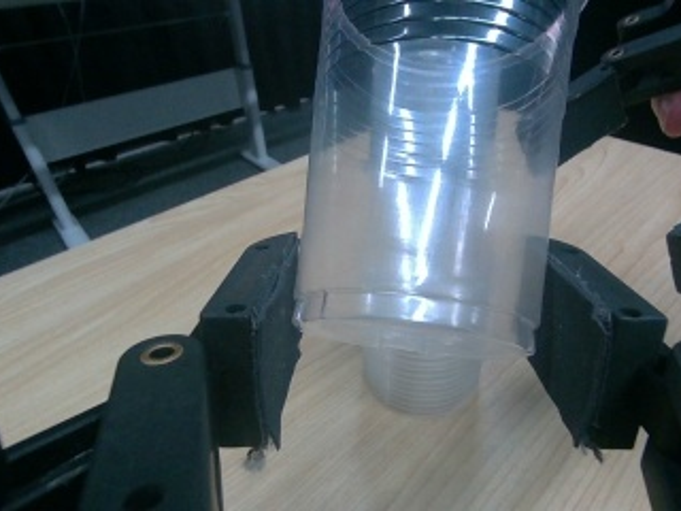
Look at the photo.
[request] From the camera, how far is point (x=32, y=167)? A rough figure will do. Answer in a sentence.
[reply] From the viewpoint of this photo, point (x=32, y=167) is 147 cm away.
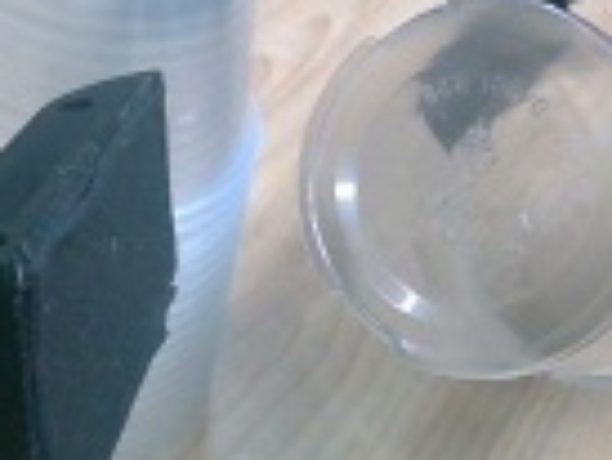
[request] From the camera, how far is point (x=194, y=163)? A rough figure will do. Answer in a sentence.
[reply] From the viewpoint of this photo, point (x=194, y=163) is 20 cm away.
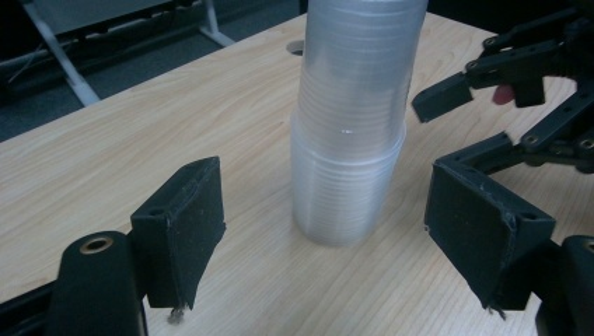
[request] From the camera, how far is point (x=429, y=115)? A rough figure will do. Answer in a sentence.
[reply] From the viewpoint of this photo, point (x=429, y=115) is 23 cm away.
